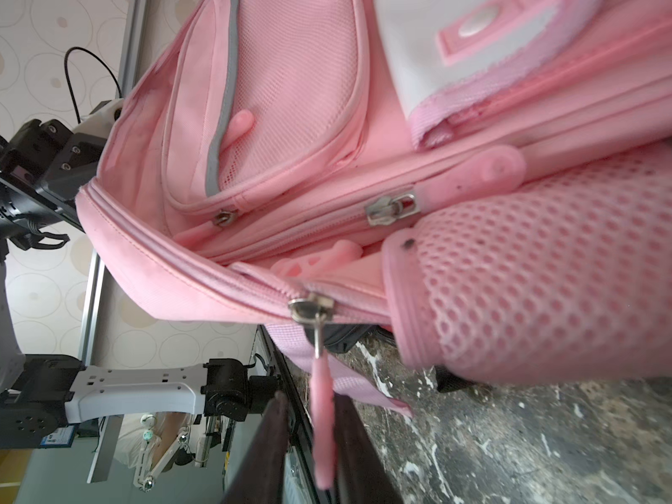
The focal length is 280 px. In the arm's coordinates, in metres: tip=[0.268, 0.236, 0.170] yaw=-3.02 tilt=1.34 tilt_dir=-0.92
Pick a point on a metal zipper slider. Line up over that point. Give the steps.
Metal zipper slider: pixel (389, 208)
Where the gripper would land: (584, 422)
Offset right in the image ≈ 0.030 m, after correcting for the viewing angle (in raw pixels, the point is left of the landing spot)
Offset up in the image ≈ 0.066 m
Image right, in the arm's axes = (cos(yaw), sin(yaw)) = (cos(-3.02), sin(-3.02)) = (-0.993, -0.121)
Image up, in the arm's axes = (-sin(yaw), cos(yaw)) = (0.121, -0.993)
Move = offset right * image right + offset up * image up = 0.030 * (-0.993, -0.121) + 0.066 * (0.121, -0.993) = (-0.022, -0.069) m
Goal = tip + move = (0.268, 0.236) + (-0.022, -0.069) = (0.246, 0.167) m
Distance to move = sqrt((-0.022)^2 + (-0.069)^2) = 0.072 m
Lined up to begin with (within 0.02 m)? 0.072 >= 0.02, so no
